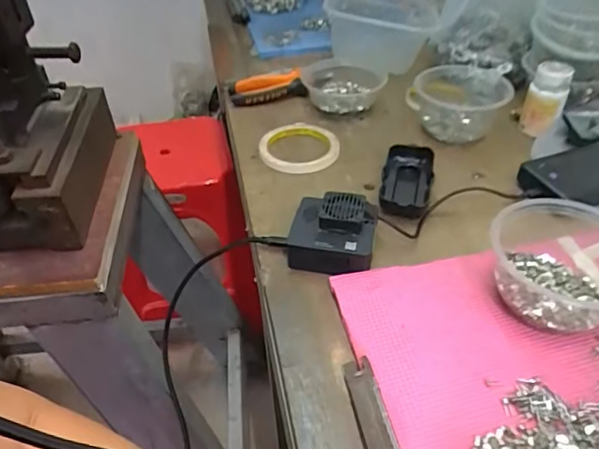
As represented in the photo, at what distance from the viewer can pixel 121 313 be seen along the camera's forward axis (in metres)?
0.595

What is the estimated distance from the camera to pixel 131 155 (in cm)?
66.5

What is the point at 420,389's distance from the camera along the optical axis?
0.364 meters

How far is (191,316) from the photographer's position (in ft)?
3.460

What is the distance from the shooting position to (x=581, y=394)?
0.352 metres

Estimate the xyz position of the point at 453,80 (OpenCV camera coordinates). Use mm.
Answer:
(210, -196, 675)

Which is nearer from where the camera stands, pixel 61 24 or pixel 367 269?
pixel 367 269

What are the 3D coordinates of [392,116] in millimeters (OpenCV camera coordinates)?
(124, -145, 662)

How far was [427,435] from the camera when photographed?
1.107 ft

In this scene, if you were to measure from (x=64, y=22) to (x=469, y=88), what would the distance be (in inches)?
30.75

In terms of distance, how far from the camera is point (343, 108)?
651 mm

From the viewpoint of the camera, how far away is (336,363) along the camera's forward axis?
0.391 meters

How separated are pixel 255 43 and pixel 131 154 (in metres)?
0.288

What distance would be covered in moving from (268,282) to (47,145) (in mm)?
337

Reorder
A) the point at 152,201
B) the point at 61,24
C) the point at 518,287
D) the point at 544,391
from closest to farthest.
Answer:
the point at 544,391 → the point at 518,287 → the point at 152,201 → the point at 61,24

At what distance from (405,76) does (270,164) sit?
0.303 metres

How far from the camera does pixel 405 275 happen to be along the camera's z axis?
43.8 centimetres

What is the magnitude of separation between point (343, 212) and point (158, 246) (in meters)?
0.470

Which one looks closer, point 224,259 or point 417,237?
point 417,237

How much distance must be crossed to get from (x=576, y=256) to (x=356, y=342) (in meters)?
0.223

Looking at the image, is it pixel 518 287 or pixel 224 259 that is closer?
pixel 518 287

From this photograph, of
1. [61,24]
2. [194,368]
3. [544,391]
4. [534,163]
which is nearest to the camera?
[544,391]

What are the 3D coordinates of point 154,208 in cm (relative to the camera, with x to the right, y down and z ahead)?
(-23.0, -2.5, 78.4)
